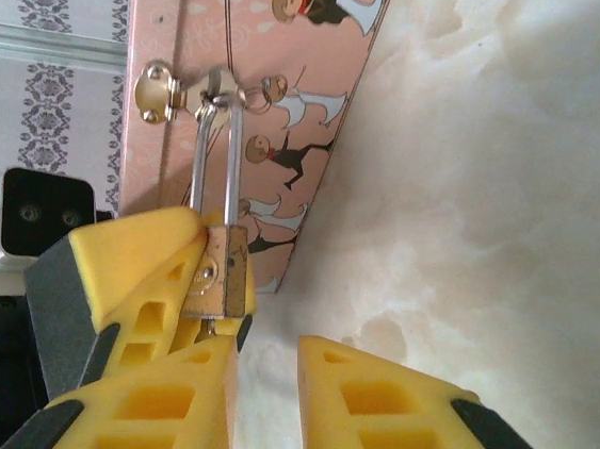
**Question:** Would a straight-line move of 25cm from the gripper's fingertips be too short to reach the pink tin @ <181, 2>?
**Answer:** No.

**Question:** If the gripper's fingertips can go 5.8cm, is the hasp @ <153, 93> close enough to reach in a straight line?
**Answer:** No.

